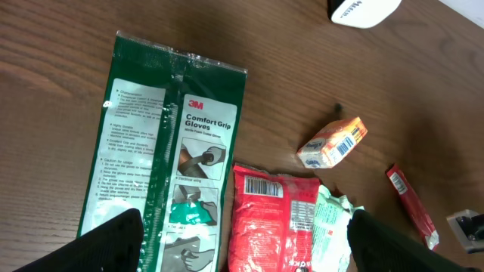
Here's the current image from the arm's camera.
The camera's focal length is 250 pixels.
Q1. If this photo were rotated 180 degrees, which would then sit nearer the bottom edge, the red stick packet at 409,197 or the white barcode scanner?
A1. the white barcode scanner

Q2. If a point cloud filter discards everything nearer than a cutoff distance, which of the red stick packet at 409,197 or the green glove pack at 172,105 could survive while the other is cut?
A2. the red stick packet

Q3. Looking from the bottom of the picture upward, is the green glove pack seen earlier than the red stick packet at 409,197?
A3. no

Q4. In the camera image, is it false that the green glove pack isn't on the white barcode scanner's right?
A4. no

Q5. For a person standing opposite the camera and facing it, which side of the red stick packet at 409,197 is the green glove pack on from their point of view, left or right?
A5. right

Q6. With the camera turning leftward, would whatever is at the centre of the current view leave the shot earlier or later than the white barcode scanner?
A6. later

